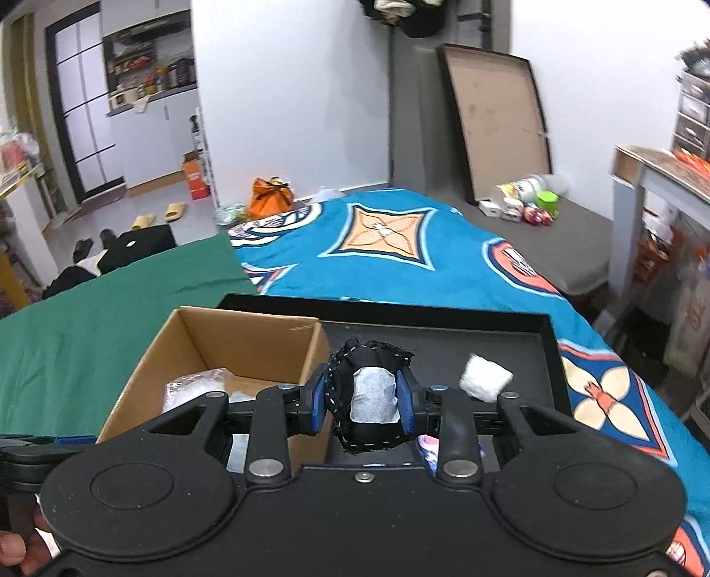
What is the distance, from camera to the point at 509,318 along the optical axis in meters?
0.35

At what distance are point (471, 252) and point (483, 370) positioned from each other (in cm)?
25.3

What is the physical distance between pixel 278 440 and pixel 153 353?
0.24 meters

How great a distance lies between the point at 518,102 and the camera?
74.5 centimetres

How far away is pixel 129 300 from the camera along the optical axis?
463 mm

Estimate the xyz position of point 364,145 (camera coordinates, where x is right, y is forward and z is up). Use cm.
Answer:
(-0.1, 157.8, 75.2)

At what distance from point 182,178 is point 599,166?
2618mm

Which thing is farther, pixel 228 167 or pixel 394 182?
pixel 394 182

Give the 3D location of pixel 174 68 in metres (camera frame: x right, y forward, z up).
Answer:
(-1.518, 1.862, 1.794)

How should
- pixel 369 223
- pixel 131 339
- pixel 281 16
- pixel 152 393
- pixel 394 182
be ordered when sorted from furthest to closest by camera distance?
pixel 394 182 > pixel 281 16 > pixel 369 223 > pixel 131 339 > pixel 152 393

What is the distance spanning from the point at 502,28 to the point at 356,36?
76.2 cm

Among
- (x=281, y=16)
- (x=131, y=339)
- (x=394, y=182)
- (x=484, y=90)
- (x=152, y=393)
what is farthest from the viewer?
(x=394, y=182)

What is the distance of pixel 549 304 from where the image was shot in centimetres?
39.9

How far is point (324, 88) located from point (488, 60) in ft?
2.92

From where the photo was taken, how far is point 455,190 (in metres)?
0.76

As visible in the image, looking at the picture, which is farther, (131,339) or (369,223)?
(369,223)

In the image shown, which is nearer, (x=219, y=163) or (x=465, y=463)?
(x=465, y=463)

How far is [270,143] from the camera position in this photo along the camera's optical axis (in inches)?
54.32

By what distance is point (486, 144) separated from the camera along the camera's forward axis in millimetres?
713

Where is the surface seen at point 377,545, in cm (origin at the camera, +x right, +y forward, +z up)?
(0.2, 3.9, -3.8)

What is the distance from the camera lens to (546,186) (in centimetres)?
71.5

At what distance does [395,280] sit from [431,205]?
9.52 inches

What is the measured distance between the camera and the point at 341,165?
159.0 centimetres
